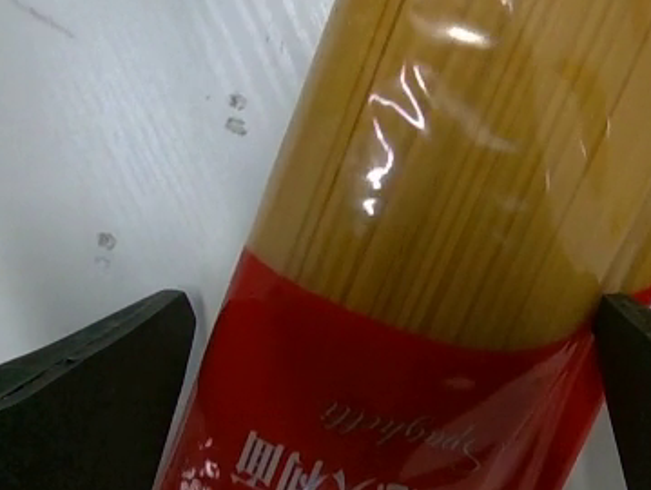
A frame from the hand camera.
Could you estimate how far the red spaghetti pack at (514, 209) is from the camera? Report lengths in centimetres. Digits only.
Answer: 12.7
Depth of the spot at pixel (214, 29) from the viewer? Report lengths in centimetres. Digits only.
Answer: 15.0
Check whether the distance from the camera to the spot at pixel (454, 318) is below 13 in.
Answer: yes
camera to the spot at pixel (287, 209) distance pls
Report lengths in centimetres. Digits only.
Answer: 13.6
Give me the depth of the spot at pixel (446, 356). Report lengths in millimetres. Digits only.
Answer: 133
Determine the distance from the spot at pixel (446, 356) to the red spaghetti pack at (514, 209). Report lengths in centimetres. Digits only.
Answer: 3.0
